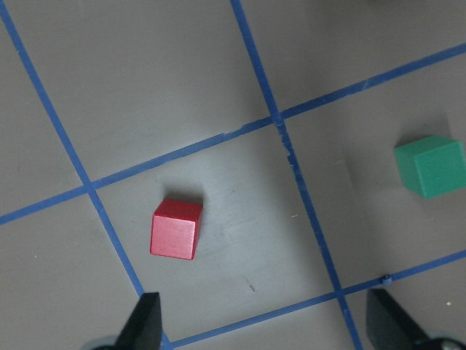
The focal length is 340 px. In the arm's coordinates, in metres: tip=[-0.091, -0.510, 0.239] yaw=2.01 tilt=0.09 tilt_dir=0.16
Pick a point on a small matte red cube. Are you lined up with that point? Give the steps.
Small matte red cube: at (177, 219)
Spot straight below the gripper: (251, 183)
Offset right in the picture ≈ -0.081 m
Offset up in the picture ≈ -0.026 m
Picture right, in the arm's axes = (cos(yaw), sin(yaw)) = (cos(2.01), sin(2.01)) = (-0.425, 0.905)
Picture up, in the arm's axes = (-sin(yaw), cos(yaw)) = (-0.905, -0.425)
Move = offset right * picture right + offset up * picture up = -0.081 * (-0.425, 0.905) + (-0.026) * (-0.905, -0.425) = (0.058, -0.062) m
New position = tip + move = (-0.091, -0.510) + (0.058, -0.062) = (-0.033, -0.572) m
Length of the move = sqrt(0.058^2 + (-0.062)^2) = 0.085 m
Lined up (within 0.02 m)? 0.085 >= 0.02, so no
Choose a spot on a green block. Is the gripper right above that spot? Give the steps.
Green block: at (431, 162)
Spot straight below the gripper: (251, 183)
Offset right in the picture ≈ 0.180 m
Offset up in the picture ≈ 0.029 m
Picture right, in the arm's axes = (cos(yaw), sin(yaw)) = (cos(2.01), sin(2.01)) = (-0.425, 0.905)
Picture up, in the arm's axes = (-sin(yaw), cos(yaw)) = (-0.905, -0.425)
Move = offset right * picture right + offset up * picture up = 0.180 * (-0.425, 0.905) + 0.029 * (-0.905, -0.425) = (-0.103, 0.151) m
New position = tip + move = (-0.091, -0.510) + (-0.103, 0.151) = (-0.194, -0.359) m
Length of the move = sqrt((-0.103)^2 + 0.151^2) = 0.183 m
Lined up (within 0.02 m)? 0.183 >= 0.02, so no
